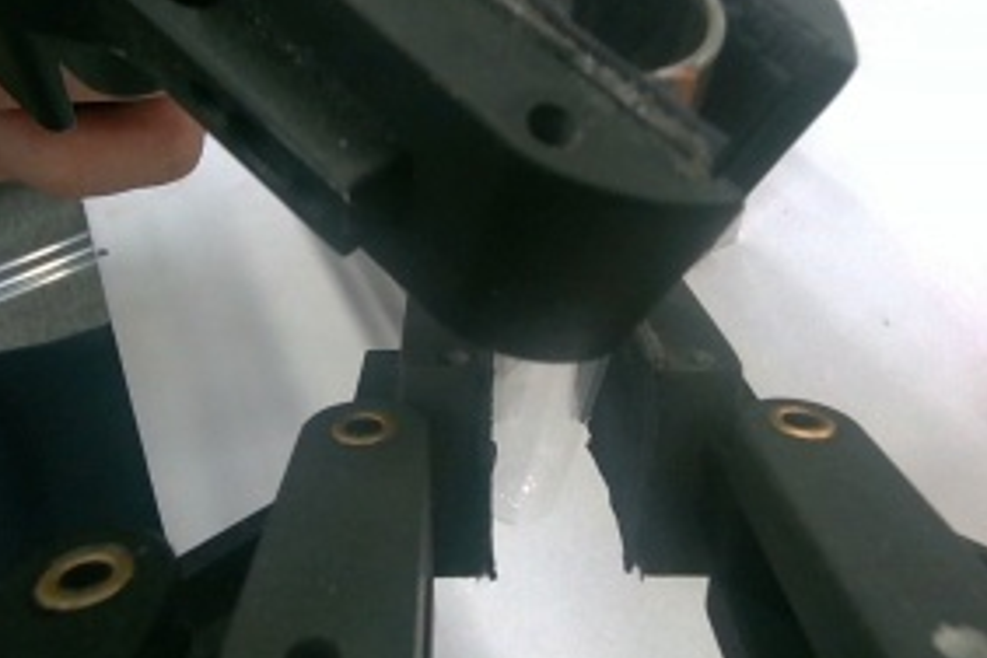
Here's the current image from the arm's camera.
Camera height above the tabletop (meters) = 0.191
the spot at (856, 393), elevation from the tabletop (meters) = 0.000
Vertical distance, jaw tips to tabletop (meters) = 0.098
